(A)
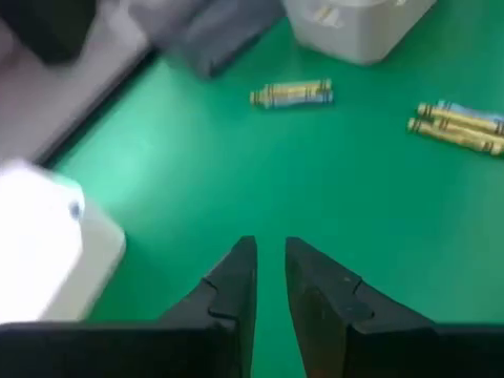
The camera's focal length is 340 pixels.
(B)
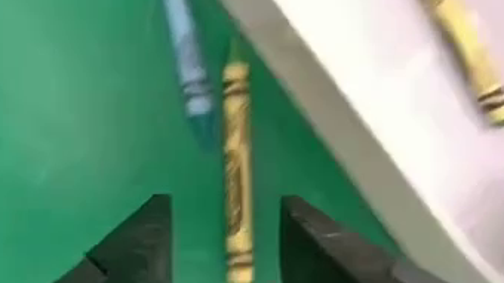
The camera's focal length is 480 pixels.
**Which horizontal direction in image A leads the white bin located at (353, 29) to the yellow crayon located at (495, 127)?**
right

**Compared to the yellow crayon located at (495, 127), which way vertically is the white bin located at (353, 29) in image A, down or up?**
up

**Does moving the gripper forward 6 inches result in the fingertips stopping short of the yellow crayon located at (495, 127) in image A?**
Yes.

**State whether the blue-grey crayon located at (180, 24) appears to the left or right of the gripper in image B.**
left

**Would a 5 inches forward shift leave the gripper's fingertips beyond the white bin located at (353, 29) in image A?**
No.

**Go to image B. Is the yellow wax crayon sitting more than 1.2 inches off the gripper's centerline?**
No.

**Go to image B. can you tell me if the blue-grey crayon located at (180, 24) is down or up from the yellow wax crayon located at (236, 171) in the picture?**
up

